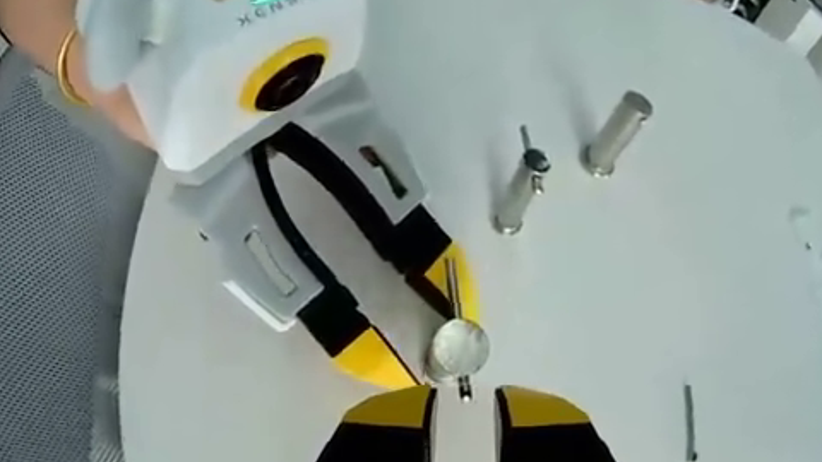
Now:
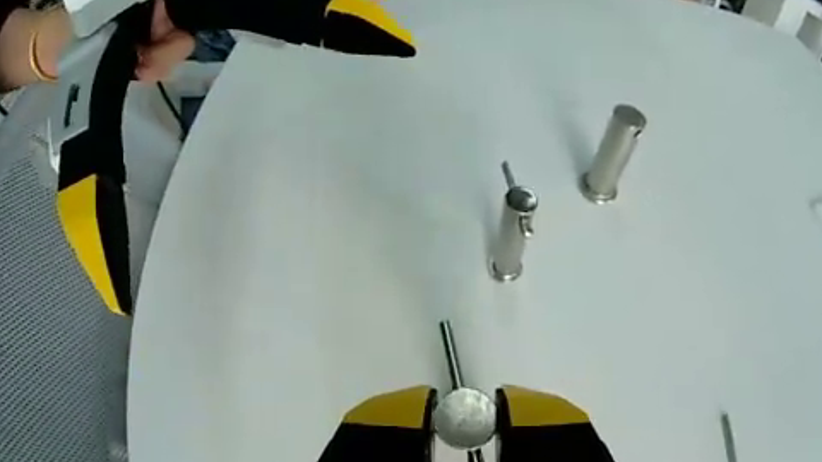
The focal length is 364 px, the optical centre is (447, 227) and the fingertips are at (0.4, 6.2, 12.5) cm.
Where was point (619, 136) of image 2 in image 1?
[625, 119]
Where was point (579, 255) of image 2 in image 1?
[575, 221]
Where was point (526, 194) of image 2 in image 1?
[542, 156]
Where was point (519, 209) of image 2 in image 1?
[534, 169]
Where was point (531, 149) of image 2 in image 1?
[540, 116]
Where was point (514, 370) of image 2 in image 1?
[506, 316]
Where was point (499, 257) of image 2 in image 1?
[501, 211]
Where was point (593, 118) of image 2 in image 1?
[600, 98]
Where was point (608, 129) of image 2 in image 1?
[616, 111]
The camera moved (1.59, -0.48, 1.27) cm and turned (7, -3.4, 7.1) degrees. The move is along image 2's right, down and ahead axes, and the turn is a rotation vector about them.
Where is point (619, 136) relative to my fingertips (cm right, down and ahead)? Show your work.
In image 1: (625, 119)
Lens distortion: too large to triangulate
Depth ≈ 17.4 cm
Right of the camera ≈ 9.2 cm
Down from the camera ≈ -4.9 cm
Offset = (right, down, depth) - fingertips = (9.2, -4.9, 17.4) - (0.4, 6.2, 12.5) = (8.8, -11.1, 4.9) cm
Between the fingers? no
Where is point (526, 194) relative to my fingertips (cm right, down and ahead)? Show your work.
In image 1: (542, 156)
Lens distortion: small
Corrected for the turn = (542, 156) rotated by (-7, 3.4, -7.1) degrees = (557, 188)
Shift in x = 557 - 526 = 31 px
Pixels from centre = 557 - 447 = 110 px
Depth = (focal length * move right - pixels from centre * move ahead) / shift = (364 * 1.59 - 110 * 1.27) / 31 = (578.76 - 139.7) / 31 = 439.06 / 31 = 14.2 cm
Right of the camera = (x - centre x) * depth / focal length = (526 - 447) * 14.2 / 364 = 3.1 cm
Down from the camera = (y - centre y) * depth / focal length = (194 - 227) * 14.2 / 364 = -1.3 cm
Offset = (right, down, depth) - fingertips = (3.1, -1.3, 14.2) - (0.4, 6.2, 12.5) = (2.7, -7.5, 1.7) cm
Between the fingers? no
